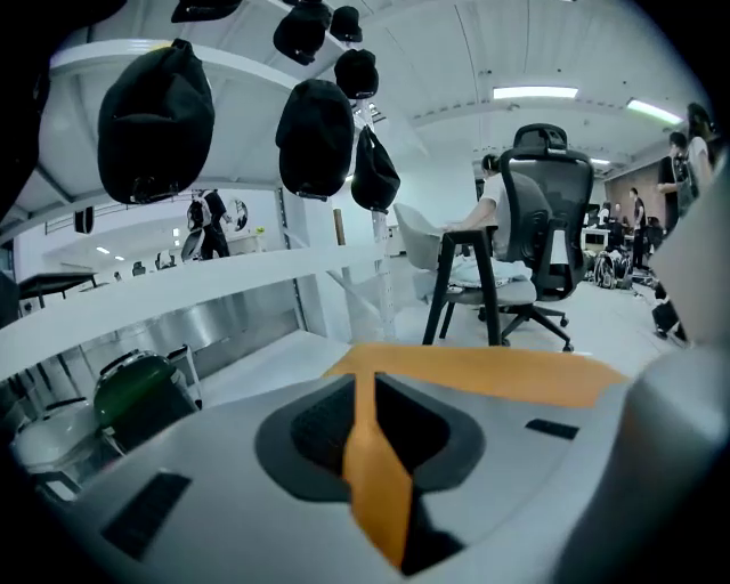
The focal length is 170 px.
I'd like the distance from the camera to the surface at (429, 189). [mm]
Approximately 3787 millimetres.
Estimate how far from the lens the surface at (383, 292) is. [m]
Approximately 0.607 metres.
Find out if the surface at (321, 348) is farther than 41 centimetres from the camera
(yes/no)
Yes.
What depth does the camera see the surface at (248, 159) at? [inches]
Approximately 18.8 inches.
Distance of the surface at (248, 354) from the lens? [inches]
Approximately 29.0 inches.
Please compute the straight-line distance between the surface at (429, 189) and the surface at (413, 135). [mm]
Approximately 1347 millimetres.
